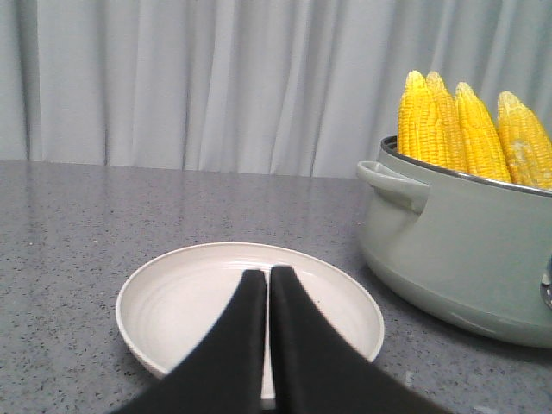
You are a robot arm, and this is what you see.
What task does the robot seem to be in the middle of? Moving food between pot and plate
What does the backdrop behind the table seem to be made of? Pale grey fabric
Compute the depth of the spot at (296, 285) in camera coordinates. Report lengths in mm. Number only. 103
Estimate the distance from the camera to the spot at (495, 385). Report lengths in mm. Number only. 304
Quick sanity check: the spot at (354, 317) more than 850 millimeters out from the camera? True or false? false
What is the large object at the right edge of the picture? A grey-green cooking pot
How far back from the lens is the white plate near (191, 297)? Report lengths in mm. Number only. 354
